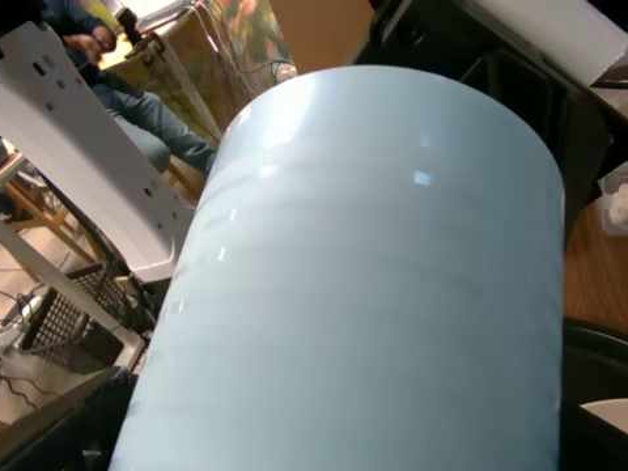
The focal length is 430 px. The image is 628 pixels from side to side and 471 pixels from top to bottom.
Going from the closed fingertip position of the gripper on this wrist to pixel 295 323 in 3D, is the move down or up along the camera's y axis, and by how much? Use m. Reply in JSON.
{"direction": "up", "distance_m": 0.024}

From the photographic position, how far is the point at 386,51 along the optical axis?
129 mm

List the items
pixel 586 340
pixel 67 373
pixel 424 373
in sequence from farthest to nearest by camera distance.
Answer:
pixel 67 373 > pixel 586 340 > pixel 424 373

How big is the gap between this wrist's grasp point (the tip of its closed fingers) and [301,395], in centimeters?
4.8

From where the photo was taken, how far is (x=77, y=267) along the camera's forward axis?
1972mm

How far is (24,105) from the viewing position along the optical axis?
0.264 metres

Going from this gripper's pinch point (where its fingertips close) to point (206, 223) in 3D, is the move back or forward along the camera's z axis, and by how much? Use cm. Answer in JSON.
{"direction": "back", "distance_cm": 1.9}

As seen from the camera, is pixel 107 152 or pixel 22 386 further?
pixel 22 386

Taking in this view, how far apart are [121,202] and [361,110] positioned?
0.963ft

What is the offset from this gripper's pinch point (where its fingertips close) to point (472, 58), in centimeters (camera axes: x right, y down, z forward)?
(4.7, -8.7, 2.9)

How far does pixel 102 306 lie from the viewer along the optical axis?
1661 mm

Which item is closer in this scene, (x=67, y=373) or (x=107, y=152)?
(x=107, y=152)

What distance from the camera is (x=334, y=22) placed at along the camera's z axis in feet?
2.097

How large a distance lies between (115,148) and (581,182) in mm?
302

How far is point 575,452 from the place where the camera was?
6.6cm

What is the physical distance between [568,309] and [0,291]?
2364mm

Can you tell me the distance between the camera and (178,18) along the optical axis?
82.53 inches

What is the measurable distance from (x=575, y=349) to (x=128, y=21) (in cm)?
204.8

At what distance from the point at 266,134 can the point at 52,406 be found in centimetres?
5.8

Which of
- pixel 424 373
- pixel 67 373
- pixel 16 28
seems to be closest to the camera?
pixel 424 373

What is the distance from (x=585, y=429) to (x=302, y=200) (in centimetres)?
5.8

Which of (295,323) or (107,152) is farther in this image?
(107,152)

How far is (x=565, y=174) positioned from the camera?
0.371 ft

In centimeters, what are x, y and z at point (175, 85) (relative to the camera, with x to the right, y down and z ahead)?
(-71.1, -77.2, 217.6)

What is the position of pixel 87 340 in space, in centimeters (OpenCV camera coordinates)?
(-85.7, 39.8, 159.2)

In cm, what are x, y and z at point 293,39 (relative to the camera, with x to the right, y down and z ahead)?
(-3.2, -31.1, 67.2)

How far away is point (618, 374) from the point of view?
13.23 inches
